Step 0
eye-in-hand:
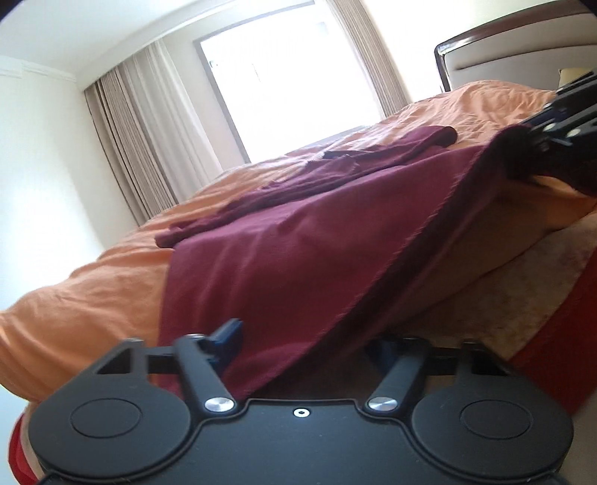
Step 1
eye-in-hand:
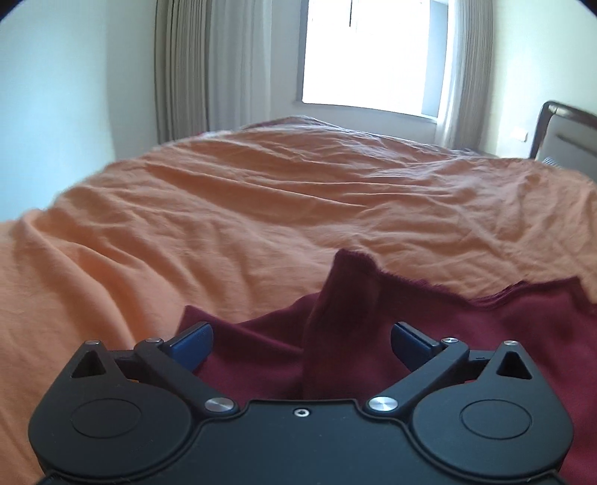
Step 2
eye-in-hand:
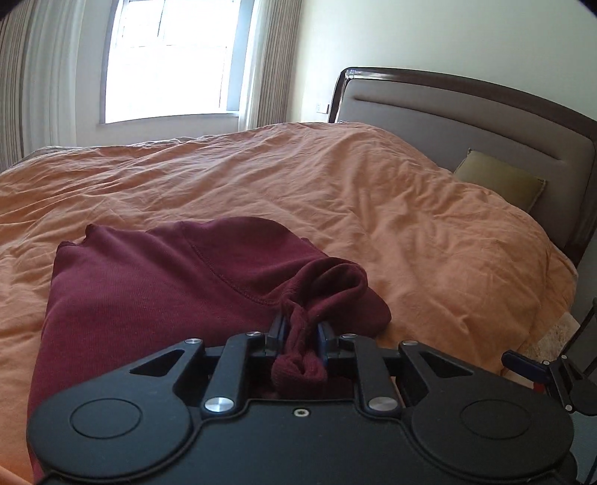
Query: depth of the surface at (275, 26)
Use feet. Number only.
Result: 6.8
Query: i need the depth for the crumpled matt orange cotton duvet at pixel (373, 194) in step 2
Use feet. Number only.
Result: 1.7
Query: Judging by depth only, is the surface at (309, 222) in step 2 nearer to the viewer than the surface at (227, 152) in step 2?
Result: yes
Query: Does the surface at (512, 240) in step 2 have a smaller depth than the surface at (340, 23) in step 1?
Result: yes
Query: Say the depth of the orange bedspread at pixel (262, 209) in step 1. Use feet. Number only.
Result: 1.2
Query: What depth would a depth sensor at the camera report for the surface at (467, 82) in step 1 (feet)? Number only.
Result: 6.4
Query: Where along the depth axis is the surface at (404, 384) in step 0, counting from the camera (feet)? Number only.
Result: 0.2
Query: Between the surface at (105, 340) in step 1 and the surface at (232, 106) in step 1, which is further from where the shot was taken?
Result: surface at (232, 106) in step 1
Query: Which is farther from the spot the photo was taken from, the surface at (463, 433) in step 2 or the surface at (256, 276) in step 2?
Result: surface at (256, 276) in step 2
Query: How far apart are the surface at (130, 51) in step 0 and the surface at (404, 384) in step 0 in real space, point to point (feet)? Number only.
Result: 11.4
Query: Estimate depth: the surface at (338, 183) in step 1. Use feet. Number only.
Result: 1.4
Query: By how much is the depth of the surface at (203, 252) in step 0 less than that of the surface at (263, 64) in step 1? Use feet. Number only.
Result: 5.8
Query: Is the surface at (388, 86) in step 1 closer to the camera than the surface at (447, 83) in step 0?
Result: no
